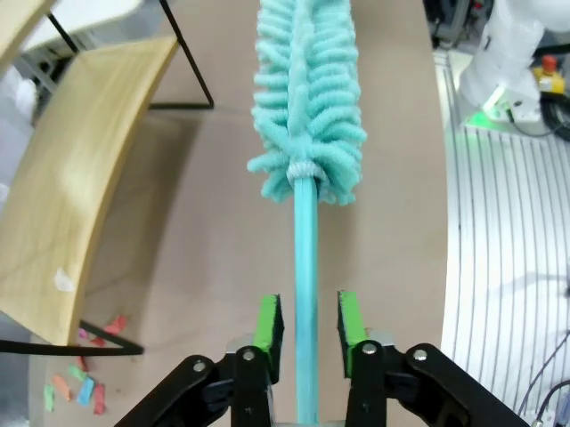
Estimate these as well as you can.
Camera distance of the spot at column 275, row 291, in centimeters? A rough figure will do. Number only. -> 41
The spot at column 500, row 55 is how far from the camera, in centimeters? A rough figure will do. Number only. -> 48
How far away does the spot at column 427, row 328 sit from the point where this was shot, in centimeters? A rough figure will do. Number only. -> 37
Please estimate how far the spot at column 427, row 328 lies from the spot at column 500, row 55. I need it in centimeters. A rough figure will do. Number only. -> 53
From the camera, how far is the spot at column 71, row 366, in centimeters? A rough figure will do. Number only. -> 40
